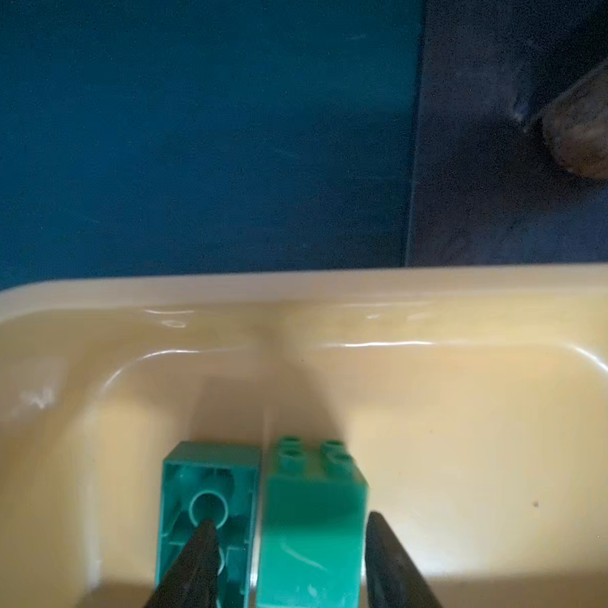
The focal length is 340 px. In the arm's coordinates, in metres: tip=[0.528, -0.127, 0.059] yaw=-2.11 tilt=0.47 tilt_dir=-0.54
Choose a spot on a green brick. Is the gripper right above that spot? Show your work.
Green brick: pixel (310, 531)
Spot straight below the gripper: (285, 527)
Error right in the image ≈ 0.008 m
Error up in the image ≈ -0.001 m
Image right, in the arm's axes = (cos(yaw), sin(yaw)) = (cos(-2.11), sin(-2.11)) = (-0.513, -0.858)
Image up, in the arm's axes = (-sin(yaw), cos(yaw)) = (0.858, -0.513)
Move = error right × image right + error up × image up = 0.008 × (-0.513, -0.858) + (-0.001) × (0.858, -0.513) = (-0.005, -0.006) m
Target = tip + move = (0.528, -0.127) + (-0.005, -0.006) = (0.523, -0.133) m
Length of the move = √((-0.005)² + (-0.006)²) = 0.008 m
Lined up (within 0.02 m)? 0.008 < 0.02, so yes
